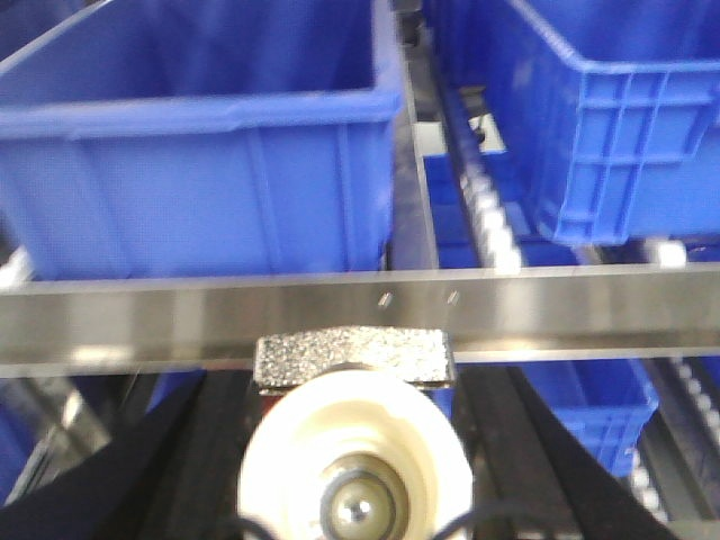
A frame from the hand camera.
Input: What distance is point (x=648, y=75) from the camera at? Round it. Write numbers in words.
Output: Forty-three centimetres
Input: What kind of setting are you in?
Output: It looks like an industrial or warehouse-style workspace with metal rails and plastic bins.
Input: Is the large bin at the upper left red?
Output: No, the large bin at the upper left is blue.
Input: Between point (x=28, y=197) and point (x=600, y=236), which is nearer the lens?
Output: Point (x=28, y=197)
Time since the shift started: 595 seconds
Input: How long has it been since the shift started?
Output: It has been 595 seconds since the shift started.
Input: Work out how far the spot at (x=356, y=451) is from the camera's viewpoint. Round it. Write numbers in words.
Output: Eleven centimetres
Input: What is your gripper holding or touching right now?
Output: Nothing that I can clearly see.
